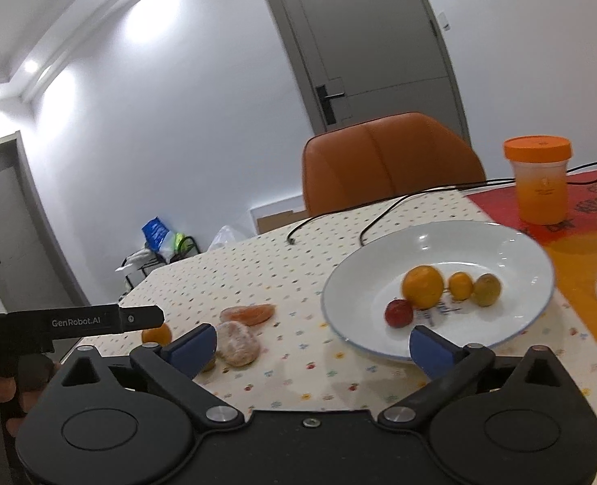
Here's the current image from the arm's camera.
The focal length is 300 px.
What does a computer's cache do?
It keeps often-used data close at hand so it can be reached faster.
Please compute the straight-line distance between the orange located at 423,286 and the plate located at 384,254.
0.09 m
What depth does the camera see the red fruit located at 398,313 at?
0.23 m
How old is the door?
Can't tell from the photo.
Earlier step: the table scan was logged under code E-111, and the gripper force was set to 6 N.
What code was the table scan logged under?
The table scan was logged under code E-111.
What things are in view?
There is a white plate with round fruit-like items, an orange-lidded jar, a brown chair, black cables and a spotted tablecloth.
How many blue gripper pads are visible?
Two blue gripper pads are visible.
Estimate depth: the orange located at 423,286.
0.24 m
